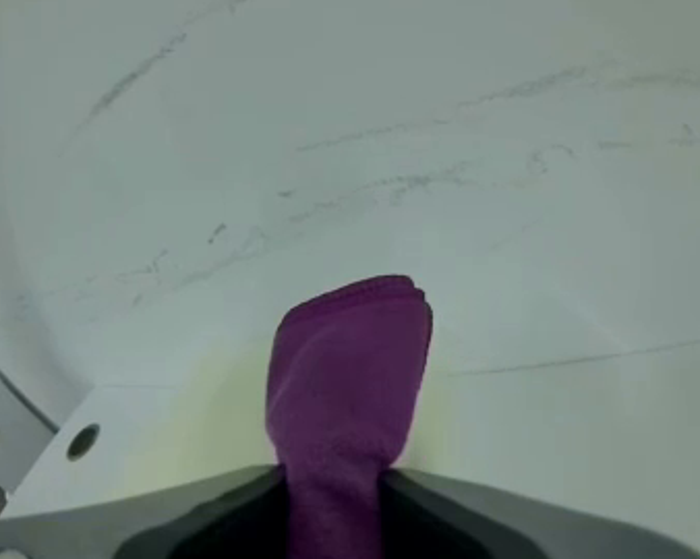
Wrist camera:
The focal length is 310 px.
Point (324, 352) is at a depth of 0.111m.
The depth of the cloth near (342, 417) is 0.098m.
The picture puts point (388, 230) at a depth of 0.212m.
In this image, the depth of point (197, 280) is roughly 0.268m.
Seen from the camera, point (108, 102) lies at a depth of 0.189m.
